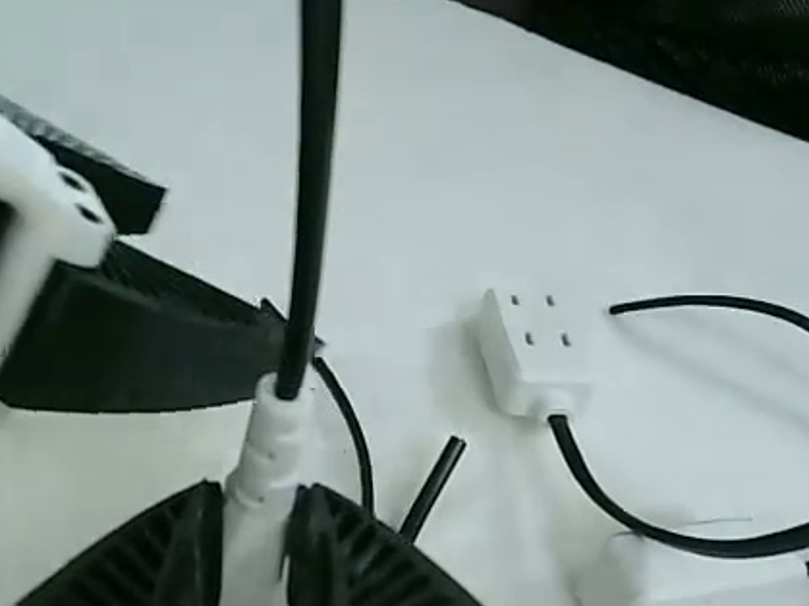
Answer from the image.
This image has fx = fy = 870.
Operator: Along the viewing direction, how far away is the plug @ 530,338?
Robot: 27.6 cm.
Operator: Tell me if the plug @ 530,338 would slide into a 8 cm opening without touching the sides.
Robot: Yes.
